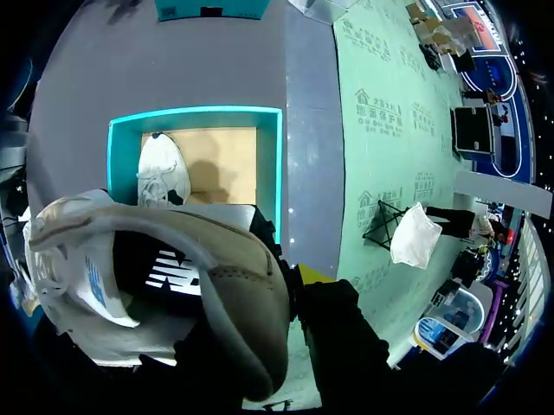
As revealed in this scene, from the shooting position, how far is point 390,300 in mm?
2294

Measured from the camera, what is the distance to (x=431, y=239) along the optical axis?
1.270 m

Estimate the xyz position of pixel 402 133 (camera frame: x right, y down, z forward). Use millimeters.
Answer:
(1405, -762, 1701)

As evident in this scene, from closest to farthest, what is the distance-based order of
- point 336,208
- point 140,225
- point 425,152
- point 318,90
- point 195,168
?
point 140,225 < point 195,168 < point 318,90 < point 336,208 < point 425,152

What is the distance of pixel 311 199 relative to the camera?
1411mm

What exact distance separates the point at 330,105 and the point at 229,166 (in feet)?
4.198

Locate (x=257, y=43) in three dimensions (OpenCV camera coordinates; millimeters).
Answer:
(-63, -412, 355)

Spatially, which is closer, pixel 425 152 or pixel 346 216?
pixel 346 216

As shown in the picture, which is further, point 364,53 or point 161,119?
point 364,53

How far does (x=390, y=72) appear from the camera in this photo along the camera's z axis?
1.530 meters

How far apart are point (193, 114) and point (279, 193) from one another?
0.632 feet

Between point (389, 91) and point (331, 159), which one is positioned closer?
point (331, 159)

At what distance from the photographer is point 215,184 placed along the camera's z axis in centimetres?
39.0

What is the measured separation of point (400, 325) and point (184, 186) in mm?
5063

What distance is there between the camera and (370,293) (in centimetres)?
198.0

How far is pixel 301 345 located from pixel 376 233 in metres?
1.653

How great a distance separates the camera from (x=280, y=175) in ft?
0.978

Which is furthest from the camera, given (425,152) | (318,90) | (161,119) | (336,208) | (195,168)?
(425,152)

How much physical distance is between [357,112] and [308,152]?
0.660m

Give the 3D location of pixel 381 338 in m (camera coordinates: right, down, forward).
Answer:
(2.162, 3.014, 2.652)

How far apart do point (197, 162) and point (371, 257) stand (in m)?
2.021

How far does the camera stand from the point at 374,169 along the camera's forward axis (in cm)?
160.0

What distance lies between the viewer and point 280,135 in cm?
28.5
